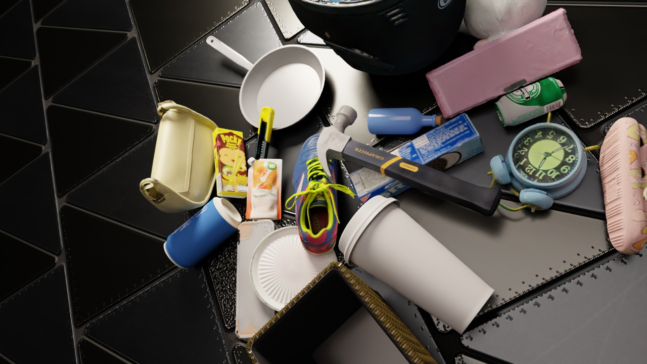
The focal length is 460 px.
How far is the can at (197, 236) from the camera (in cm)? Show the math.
Edges: (170, 260), (234, 206)
True size ≈ 16.6 cm
Apparent size = √((234 - 170)² + (260 - 206)²) = 84 px
Depth = focal length · true size / apparent size = 460 · 16.6 / 84 = 90.9 cm
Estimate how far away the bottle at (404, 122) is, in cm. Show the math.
Edges: (367, 121), (441, 121)
True size ≈ 13.5 cm
Apparent size = 441 - 367 = 74 px
Depth = focal length · true size / apparent size = 460 · 13.5 / 74 = 83.9 cm
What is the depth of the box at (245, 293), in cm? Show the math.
Edges: (254, 220), (251, 337)
True size ≈ 21.5 cm
Apparent size = √((254 - 251)² + (337 - 220)²) = 117 px
Depth = focal length · true size / apparent size = 460 · 21.5 / 117 = 84.5 cm
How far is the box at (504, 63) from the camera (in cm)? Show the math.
Edges: (434, 96), (574, 33)
True size ≈ 25.7 cm
Apparent size = √((574 - 434)² + (96 - 33)²) = 154 px
Depth = focal length · true size / apparent size = 460 · 25.7 / 154 = 76.8 cm
